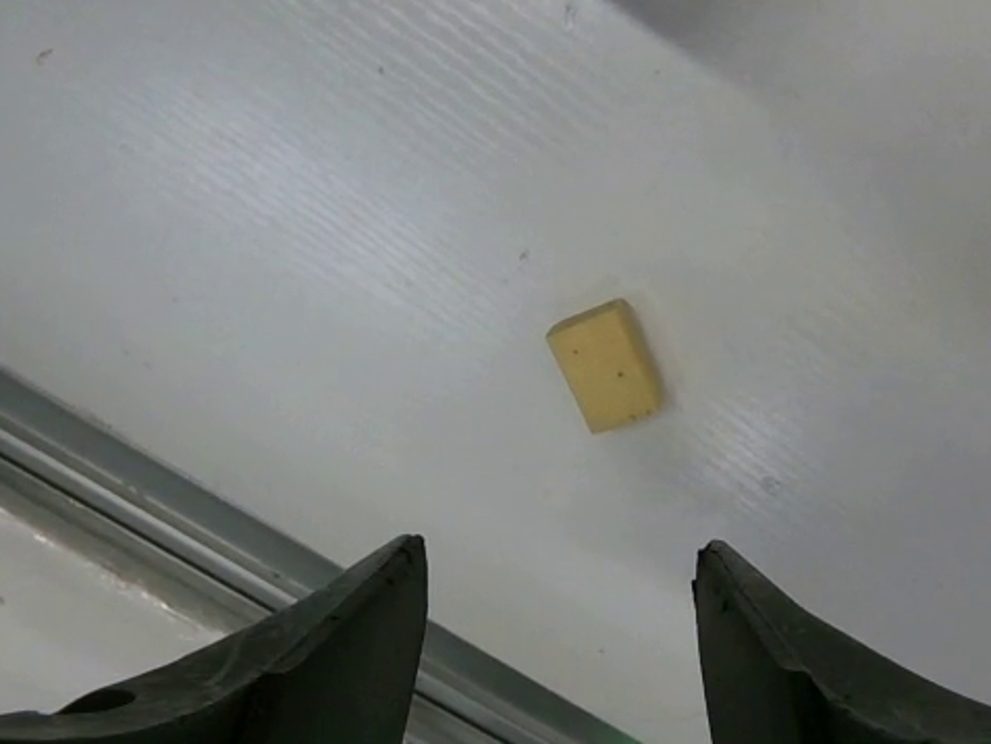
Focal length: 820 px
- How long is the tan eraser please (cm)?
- 3.4 cm
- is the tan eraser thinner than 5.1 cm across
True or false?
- true
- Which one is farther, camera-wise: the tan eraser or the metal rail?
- the metal rail
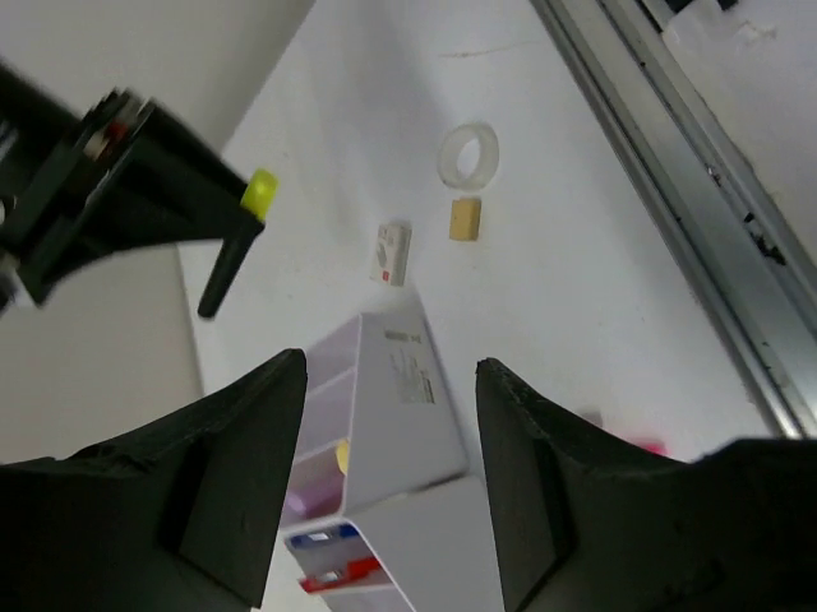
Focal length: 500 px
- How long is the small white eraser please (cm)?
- 5.9 cm
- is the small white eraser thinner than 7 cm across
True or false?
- true
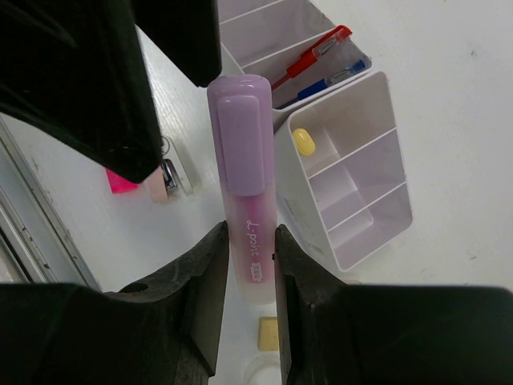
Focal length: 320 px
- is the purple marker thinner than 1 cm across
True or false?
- false
